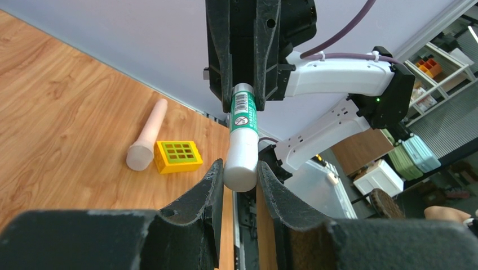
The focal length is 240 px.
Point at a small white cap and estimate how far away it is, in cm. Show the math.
Pixel: (140, 157)
Endpoints: (140, 140), (140, 170)
Size in the image = 170 - 140 = 30 px
True size ≈ 5.7 cm
Distance from the camera = focal length · true size / size in the image = 240 · 5.7 / 30 = 45.6 cm
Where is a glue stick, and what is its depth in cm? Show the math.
Pixel: (243, 154)
Endpoints: (230, 136), (258, 138)
Size in the image = √((258 - 230)² + (138 - 136)²) = 28 px
True size ≈ 1.7 cm
Distance from the camera = focal length · true size / size in the image = 240 · 1.7 / 28 = 14.6 cm
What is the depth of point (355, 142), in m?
3.481
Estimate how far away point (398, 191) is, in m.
2.907
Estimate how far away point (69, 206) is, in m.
0.369
